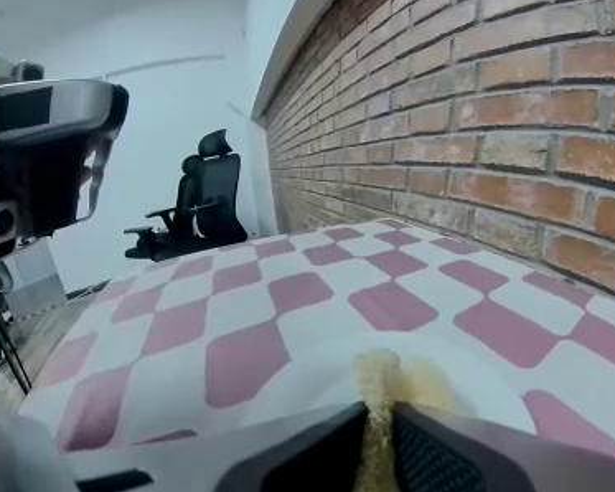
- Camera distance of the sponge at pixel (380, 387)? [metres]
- 0.099 m
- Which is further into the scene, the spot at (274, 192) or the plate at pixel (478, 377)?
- the spot at (274, 192)
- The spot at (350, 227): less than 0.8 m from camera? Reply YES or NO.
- YES
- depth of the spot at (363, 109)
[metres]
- 0.648 m
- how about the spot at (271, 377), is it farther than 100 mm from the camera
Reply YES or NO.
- YES
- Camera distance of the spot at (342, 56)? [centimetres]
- 72.1 cm
